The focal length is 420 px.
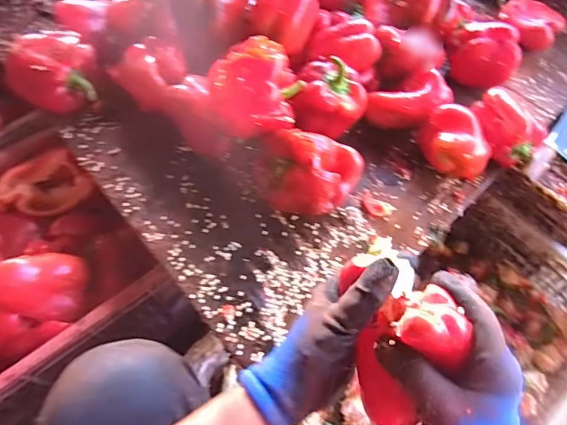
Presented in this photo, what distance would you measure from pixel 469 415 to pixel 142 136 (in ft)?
1.76

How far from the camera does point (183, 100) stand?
555mm

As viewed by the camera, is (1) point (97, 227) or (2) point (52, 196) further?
(2) point (52, 196)

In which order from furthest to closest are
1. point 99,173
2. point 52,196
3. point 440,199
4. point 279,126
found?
point 52,196
point 99,173
point 440,199
point 279,126

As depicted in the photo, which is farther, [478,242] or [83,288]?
[478,242]

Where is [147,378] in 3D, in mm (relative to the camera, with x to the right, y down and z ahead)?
(-105, 130, 366)

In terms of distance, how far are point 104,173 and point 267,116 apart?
25.5cm

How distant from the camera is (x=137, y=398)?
1.161 feet

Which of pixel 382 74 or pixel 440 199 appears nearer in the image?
pixel 440 199

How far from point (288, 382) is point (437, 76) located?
1.437 feet

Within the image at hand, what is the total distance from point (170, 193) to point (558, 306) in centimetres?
60.7

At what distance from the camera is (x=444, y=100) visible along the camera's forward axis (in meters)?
0.55

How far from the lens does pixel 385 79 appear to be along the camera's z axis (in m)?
0.61

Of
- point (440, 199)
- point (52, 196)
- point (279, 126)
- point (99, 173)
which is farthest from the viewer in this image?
point (52, 196)

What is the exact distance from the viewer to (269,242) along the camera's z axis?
1.730ft

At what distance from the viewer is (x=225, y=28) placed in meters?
0.59

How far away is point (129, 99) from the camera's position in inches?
25.96

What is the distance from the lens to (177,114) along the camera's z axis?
0.58 m

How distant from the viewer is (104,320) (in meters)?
0.59

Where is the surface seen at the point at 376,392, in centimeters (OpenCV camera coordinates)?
(7.7, 14.6, 34.8)

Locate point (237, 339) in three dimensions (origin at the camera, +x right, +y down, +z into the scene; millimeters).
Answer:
(-46, 134, 474)

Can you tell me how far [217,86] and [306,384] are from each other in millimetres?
344

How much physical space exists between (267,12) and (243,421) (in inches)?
19.11
